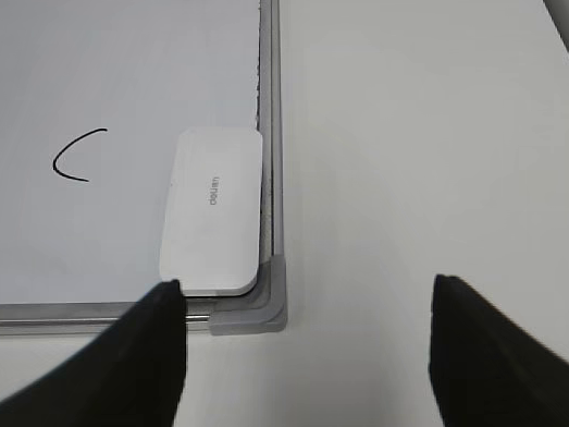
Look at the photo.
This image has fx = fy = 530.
Question: Please identify which of pixel column 373, row 16 and the eraser at column 213, row 209 is nearest the camera.
A. pixel column 373, row 16
B. the eraser at column 213, row 209
Answer: B

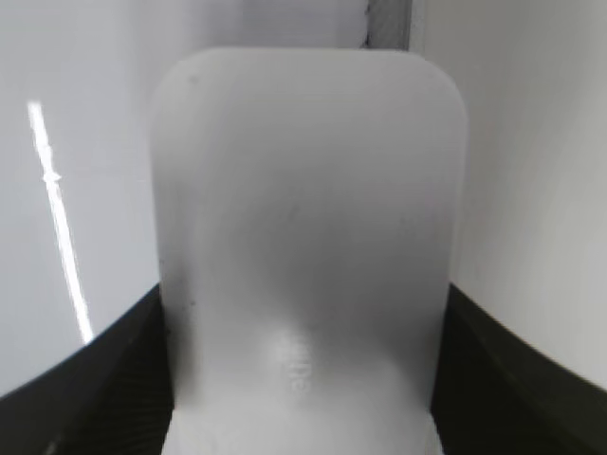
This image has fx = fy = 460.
Question: Please identify which of the eraser at column 308, row 246 and pixel column 536, row 379 is nearest the camera.
A. the eraser at column 308, row 246
B. pixel column 536, row 379
Answer: B

